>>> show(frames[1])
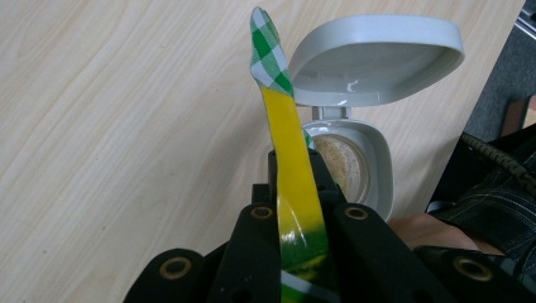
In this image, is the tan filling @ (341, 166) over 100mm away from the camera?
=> yes
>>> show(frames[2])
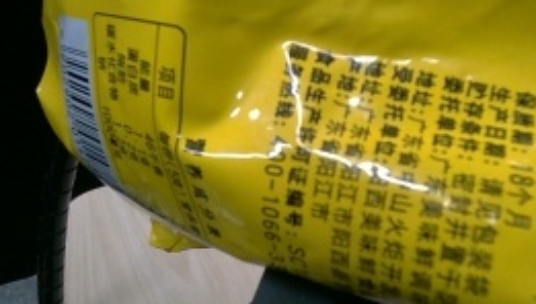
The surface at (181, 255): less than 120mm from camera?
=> no
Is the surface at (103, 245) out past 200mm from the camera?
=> yes
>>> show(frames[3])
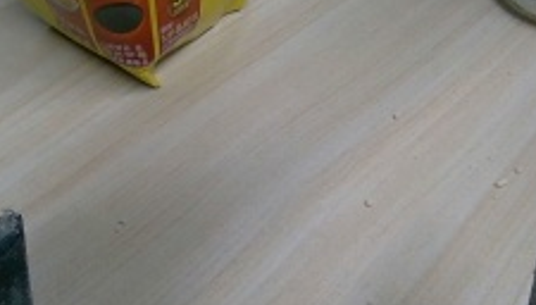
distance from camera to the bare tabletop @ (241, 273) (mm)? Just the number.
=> 132
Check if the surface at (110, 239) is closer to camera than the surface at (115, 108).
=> yes
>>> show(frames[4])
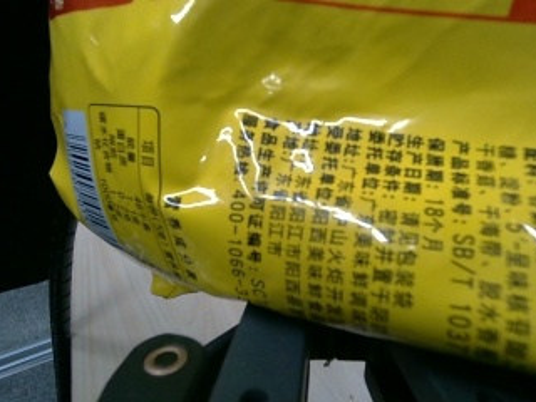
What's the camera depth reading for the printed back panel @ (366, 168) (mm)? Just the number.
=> 59
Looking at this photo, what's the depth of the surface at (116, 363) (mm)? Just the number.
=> 220
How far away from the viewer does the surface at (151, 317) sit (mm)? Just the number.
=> 249
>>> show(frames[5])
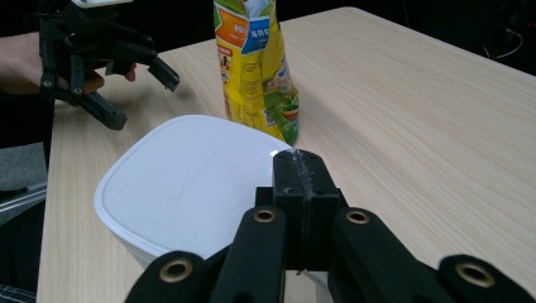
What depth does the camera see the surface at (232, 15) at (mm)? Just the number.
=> 239
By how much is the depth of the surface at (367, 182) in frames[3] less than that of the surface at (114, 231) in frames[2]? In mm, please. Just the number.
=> 178
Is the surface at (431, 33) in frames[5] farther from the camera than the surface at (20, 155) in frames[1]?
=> yes
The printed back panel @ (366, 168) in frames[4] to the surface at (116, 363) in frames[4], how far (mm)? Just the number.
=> 218
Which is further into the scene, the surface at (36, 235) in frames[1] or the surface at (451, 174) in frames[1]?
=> surface at (451, 174) in frames[1]
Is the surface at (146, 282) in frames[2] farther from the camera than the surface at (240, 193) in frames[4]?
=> yes
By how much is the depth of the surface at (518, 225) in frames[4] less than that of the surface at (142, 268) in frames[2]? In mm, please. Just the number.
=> 243
